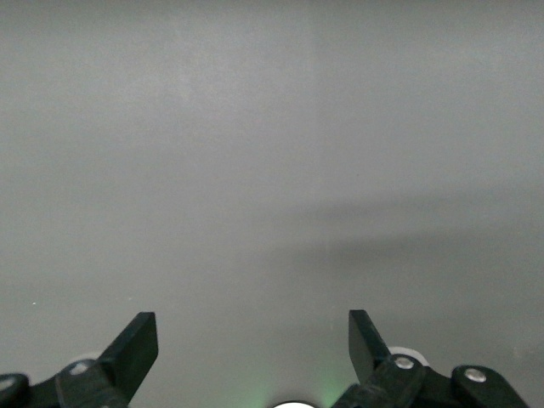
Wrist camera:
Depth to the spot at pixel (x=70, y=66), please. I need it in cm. Approximately 53.2cm
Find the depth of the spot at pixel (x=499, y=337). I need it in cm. Approximately 63.2cm
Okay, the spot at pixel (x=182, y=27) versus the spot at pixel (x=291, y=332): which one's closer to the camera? The spot at pixel (x=182, y=27)
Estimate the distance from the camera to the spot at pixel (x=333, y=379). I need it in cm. Approximately 65.7cm
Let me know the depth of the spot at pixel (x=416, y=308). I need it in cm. Approximately 62.0cm
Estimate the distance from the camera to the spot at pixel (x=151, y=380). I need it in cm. Approximately 66.3cm
